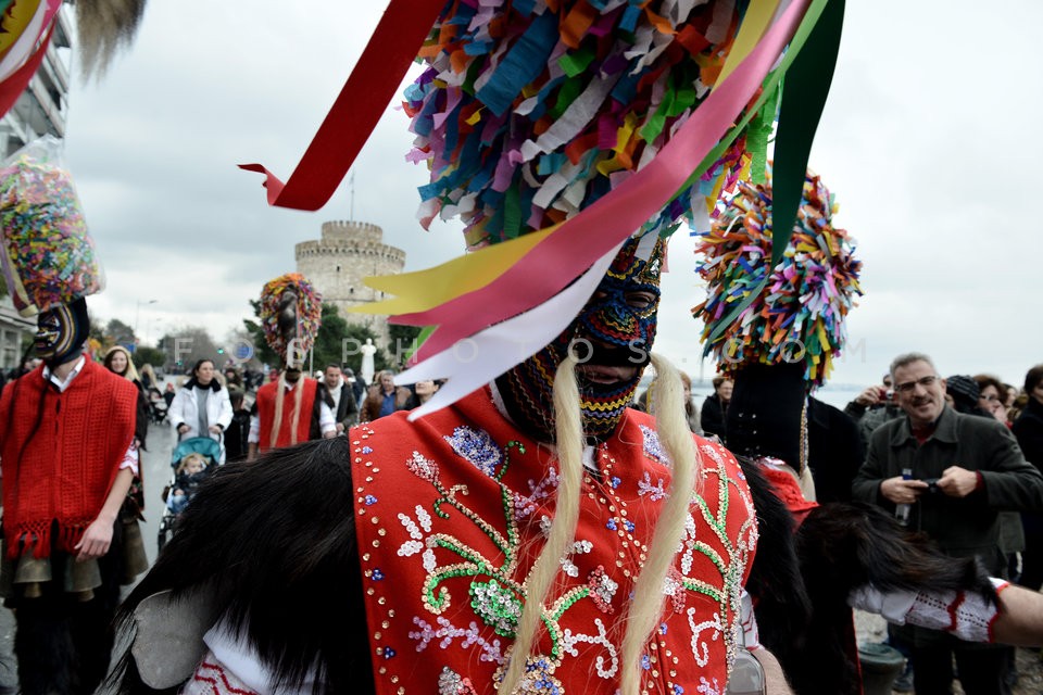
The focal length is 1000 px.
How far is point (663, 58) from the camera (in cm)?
125.1
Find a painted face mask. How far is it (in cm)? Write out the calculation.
Location: (597, 350)
Edges: (531, 434), (662, 243)
Apparent size = sqrt((662 - 531)^2 + (434 - 243)^2) = 232 px
Actual size: about 32.8 cm
Distance = focal length * actual size / apparent size = 1000 * 32.8 / 232 = 141.4 cm
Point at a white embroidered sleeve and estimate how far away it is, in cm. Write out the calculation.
Location: (934, 609)
Edges: (847, 601), (995, 616)
Apparent size = sqrt((995 - 847)^2 + (616 - 601)^2) = 149 px
Actual size: about 24.6 cm
Distance = focal length * actual size / apparent size = 1000 * 24.6 / 149 = 165.1 cm
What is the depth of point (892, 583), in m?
1.69
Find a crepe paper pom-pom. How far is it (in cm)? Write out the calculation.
Location: (788, 287)
Edges: (768, 178), (809, 387)
Apparent size = sqrt((809 - 768)^2 + (387 - 178)^2) = 213 px
Actual size: about 48.5 cm
Distance = focal length * actual size / apparent size = 1000 * 48.5 / 213 = 227.7 cm
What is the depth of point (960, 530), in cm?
284.0
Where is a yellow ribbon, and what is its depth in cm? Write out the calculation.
Location: (448, 278)
Edges: (350, 311), (558, 226)
Apparent size = sqrt((558 - 350)^2 + (311 - 226)^2) = 225 px
Actual size: about 27.3 cm
Distance = focal length * actual size / apparent size = 1000 * 27.3 / 225 = 121.3 cm
